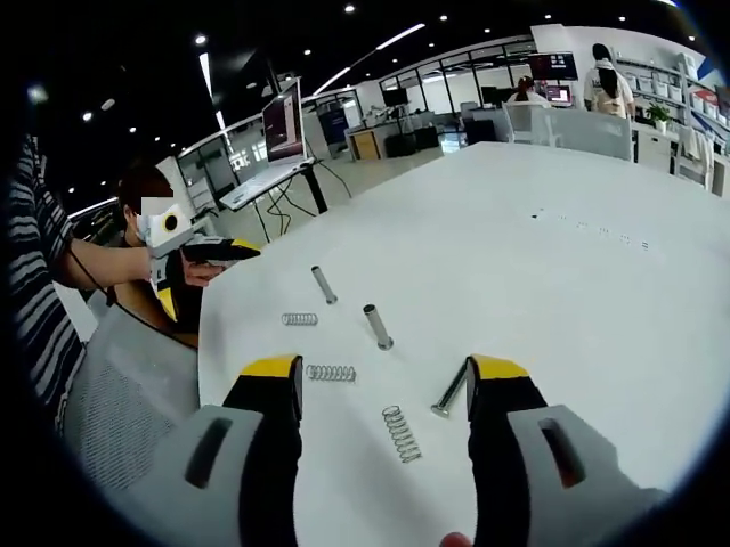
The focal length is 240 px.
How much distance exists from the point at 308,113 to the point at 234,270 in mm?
5504

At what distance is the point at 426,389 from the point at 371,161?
4.805m

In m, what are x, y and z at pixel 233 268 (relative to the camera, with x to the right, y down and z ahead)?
(-0.378, 0.014, 0.568)

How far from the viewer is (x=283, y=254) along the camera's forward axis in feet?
1.766

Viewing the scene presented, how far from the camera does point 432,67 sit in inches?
157.35

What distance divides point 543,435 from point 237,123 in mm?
5894

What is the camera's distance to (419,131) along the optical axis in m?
4.214

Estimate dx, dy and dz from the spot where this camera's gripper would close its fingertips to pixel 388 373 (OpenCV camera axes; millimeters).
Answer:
(9, 46, 93)

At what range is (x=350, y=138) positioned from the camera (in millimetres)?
4515

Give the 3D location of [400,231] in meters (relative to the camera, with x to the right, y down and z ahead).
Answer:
(0.052, -0.062, 0.474)

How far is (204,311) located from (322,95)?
19.012 feet

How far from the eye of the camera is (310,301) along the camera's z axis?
1.166 feet

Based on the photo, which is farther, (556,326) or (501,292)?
(501,292)

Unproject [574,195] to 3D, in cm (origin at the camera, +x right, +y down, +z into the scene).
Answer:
(48.5, -16.5, 42.2)

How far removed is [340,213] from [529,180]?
562 mm

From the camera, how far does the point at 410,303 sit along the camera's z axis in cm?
29.7

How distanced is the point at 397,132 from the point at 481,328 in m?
4.936

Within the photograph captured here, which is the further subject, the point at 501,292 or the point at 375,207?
the point at 375,207

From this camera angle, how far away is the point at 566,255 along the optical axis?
0.274 m

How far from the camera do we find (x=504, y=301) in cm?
25.1

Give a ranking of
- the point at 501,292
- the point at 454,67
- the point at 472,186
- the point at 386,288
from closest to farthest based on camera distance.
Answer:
the point at 501,292 < the point at 386,288 < the point at 472,186 < the point at 454,67

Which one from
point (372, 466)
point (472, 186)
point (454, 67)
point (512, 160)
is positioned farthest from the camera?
point (454, 67)

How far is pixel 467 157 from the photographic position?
939 mm

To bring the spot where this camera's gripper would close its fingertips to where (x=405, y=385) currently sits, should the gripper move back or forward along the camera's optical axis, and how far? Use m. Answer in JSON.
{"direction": "forward", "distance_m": 0.076}

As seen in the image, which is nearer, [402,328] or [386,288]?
[402,328]

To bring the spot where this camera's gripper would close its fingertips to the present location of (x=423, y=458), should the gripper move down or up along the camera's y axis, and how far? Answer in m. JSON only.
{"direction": "down", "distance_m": 0.088}

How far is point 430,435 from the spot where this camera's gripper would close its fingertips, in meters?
0.090
